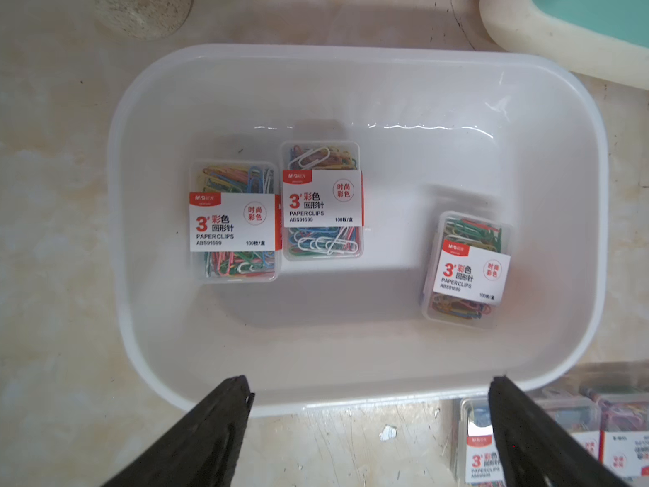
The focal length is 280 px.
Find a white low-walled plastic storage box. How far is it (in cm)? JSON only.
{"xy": [477, 130], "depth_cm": 19.7}
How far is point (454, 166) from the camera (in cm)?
20.0
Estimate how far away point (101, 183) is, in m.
0.18
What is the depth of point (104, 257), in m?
0.18
